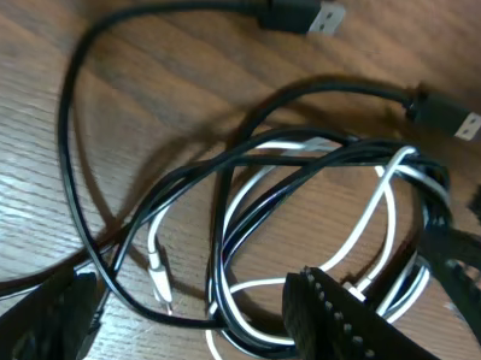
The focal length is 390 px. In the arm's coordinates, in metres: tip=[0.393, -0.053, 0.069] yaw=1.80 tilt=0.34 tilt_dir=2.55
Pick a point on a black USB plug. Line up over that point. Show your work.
Black USB plug: at (298, 13)
Going straight down, the gripper lands at: (144, 191)
Error right in the image ≈ 0.064 m
Error up in the image ≈ 0.075 m
Image right, in the arm's axes = (cos(yaw), sin(yaw)) = (cos(1.80), sin(1.80)) = (-0.227, 0.974)
Image up, in the arm's axes = (-sin(yaw), cos(yaw)) = (-0.974, -0.227)
Move = error right * image right + error up * image up = 0.064 * (-0.227, 0.974) + 0.075 * (-0.974, -0.227) = (-0.088, 0.045) m
Goal = tip + move = (0.393, -0.053) + (-0.088, 0.045) = (0.305, -0.008) m
Length of the move = sqrt((-0.088)^2 + 0.045^2) = 0.099 m
Lined up to begin with (within 0.02 m)? 0.099 >= 0.02, so no
